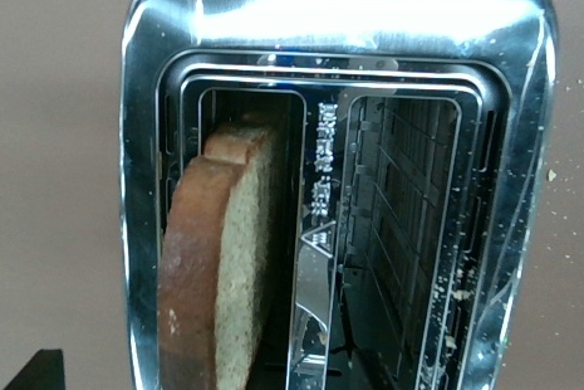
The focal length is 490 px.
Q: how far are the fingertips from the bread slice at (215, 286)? 3.6 centimeters
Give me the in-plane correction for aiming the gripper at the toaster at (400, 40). right 6.1 centimeters and up 10.5 centimeters
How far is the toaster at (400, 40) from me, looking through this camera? 15.5 centimeters
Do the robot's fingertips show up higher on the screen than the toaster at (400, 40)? no
